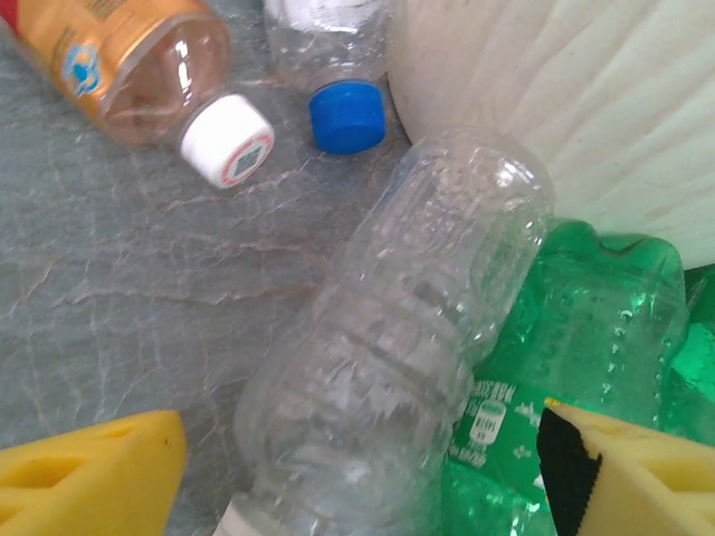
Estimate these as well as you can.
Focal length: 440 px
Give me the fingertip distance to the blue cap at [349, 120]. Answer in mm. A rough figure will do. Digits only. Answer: 120
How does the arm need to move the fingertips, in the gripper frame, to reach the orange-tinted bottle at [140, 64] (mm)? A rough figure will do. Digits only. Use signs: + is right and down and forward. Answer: (-69, -70, 82)
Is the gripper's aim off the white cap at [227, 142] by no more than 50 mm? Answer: No.
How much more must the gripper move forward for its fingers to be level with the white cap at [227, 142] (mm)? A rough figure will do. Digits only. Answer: 80
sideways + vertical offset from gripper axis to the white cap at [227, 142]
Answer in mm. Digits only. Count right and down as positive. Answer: (-44, -46)
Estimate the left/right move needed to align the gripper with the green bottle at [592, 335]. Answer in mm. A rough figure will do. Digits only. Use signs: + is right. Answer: 74
